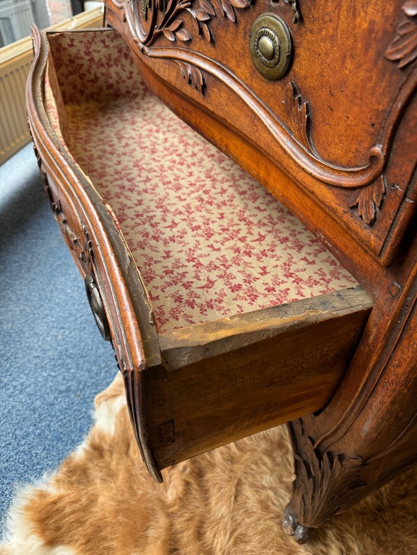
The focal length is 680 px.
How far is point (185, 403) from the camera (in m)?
0.638
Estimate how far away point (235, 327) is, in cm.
62.5
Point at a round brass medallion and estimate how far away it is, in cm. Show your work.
Position in the image: (270, 46)
Edge pixels: (267, 13), (274, 79)
Apparent span = √((274 - 267)² + (79 - 13)²) = 66 px
Actual span ≈ 6.5 cm
Depth = focal length × actual span / apparent span = 680 × 6.5 / 66 = 67.0 cm
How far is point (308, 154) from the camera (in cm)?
65.8
